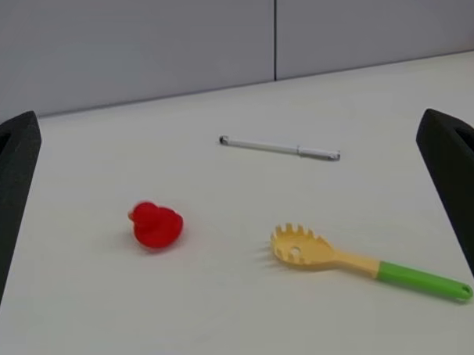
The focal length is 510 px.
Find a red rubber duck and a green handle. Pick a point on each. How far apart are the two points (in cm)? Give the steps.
Red rubber duck: at (156, 221), depth ≈ 49.0 cm
Green handle: at (396, 274), depth ≈ 43.9 cm
Offset across the image ≈ 21.7 cm
Depth offset = 49.0 − 43.9 = 5.1 cm
Total distance = √(offset across the image² + depth offset²) = √(21.7² + 5.1²) = 22.3 cm
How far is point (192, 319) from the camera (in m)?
0.443
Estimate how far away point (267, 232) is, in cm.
50.3
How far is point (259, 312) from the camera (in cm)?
44.1
